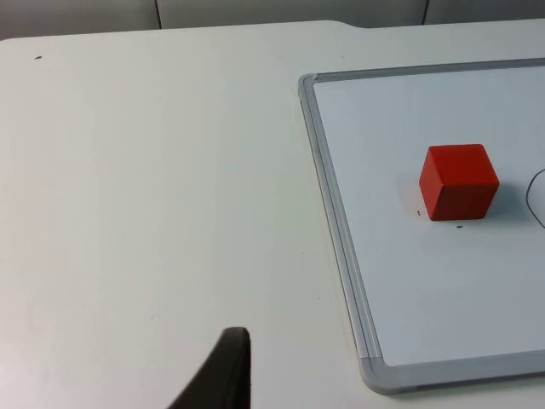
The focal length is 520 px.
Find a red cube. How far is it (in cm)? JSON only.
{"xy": [459, 181], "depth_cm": 44.5}
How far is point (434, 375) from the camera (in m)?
0.39
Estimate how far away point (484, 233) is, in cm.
47.5
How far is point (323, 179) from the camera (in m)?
0.53
